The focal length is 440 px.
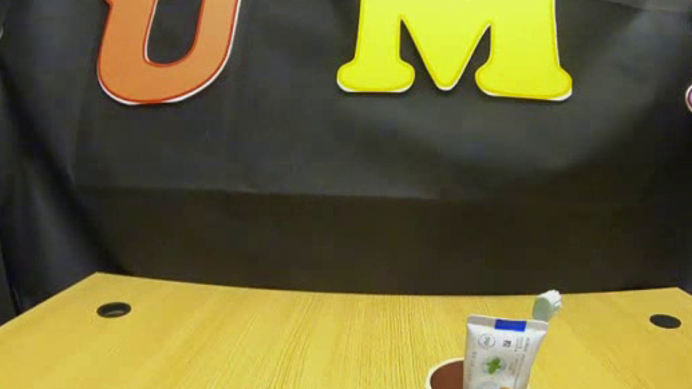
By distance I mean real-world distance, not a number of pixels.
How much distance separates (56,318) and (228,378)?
300 mm

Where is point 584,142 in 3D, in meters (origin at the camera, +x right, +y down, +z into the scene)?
(0.346, -0.094, 0.556)

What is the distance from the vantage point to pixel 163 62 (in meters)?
0.62

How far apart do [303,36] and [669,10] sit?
61.7 cm

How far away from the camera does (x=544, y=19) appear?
21.40 inches

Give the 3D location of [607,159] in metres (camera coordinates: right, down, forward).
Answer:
(0.389, -0.067, 0.556)

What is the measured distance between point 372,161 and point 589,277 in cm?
40.5

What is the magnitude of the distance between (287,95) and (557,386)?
1.798 feet

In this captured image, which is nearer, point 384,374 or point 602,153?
point 384,374

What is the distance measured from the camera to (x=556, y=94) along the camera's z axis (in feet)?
1.81

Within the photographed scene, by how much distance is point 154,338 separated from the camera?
18.18 inches

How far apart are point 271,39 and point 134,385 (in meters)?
0.55

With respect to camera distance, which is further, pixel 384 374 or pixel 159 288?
pixel 159 288

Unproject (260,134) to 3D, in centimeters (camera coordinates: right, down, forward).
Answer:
(-12.5, -10.0, 61.0)

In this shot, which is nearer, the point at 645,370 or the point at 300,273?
the point at 645,370

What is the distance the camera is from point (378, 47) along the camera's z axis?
580mm

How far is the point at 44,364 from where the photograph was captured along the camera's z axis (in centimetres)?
36.5

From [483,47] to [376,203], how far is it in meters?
0.30

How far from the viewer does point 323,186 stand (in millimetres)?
608

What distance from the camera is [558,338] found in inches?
17.93

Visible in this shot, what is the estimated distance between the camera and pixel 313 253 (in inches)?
24.64
